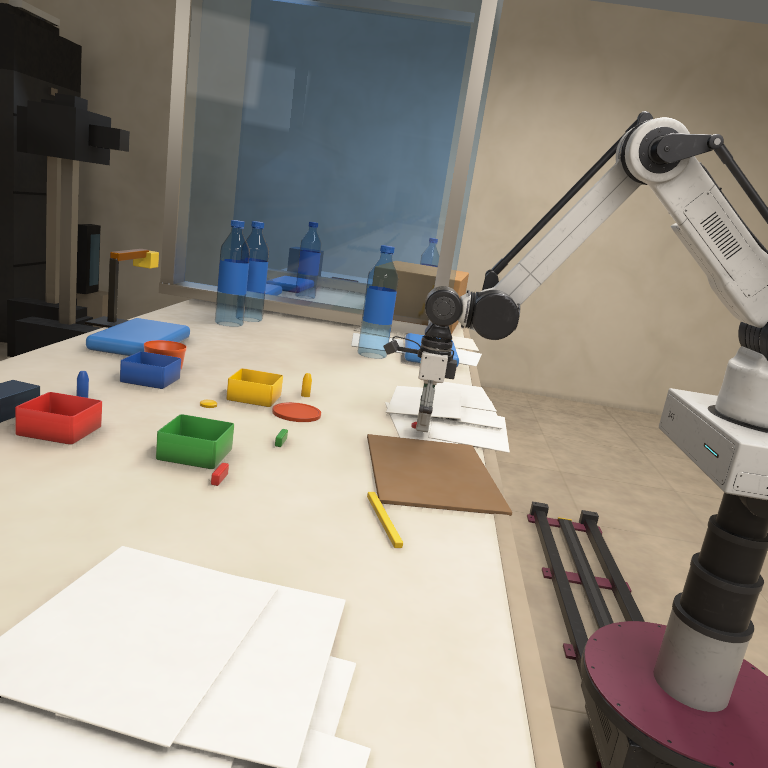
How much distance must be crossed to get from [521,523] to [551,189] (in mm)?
2758

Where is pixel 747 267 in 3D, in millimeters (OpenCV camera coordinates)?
(676, -217, 1212)

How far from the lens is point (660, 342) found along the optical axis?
480.8 centimetres

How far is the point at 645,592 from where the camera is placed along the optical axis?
7.786 feet

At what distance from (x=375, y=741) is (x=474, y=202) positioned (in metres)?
4.462

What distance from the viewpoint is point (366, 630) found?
0.721m

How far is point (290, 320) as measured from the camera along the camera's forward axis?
2.412m

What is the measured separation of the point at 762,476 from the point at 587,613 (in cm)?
119.2

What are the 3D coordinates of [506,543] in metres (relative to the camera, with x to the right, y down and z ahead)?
(0.181, 0.236, 0.963)

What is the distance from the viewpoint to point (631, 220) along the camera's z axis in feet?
15.144

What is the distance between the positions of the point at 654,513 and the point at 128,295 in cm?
404.5

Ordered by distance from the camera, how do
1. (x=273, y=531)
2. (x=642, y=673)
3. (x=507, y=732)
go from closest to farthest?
(x=507, y=732), (x=273, y=531), (x=642, y=673)

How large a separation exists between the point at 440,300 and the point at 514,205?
3.670 meters

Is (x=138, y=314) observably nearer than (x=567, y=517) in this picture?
No

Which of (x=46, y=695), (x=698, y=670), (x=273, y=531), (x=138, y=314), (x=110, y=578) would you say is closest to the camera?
(x=46, y=695)

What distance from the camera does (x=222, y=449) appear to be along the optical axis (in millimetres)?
1093

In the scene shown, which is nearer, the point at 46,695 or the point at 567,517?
the point at 46,695

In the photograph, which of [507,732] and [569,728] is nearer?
[507,732]

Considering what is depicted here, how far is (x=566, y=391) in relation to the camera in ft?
16.276

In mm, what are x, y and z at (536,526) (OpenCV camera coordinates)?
(643, 601, 2751)

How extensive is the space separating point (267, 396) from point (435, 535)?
58.5cm

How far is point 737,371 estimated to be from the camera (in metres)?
1.282

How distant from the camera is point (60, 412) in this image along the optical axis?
1.168 metres
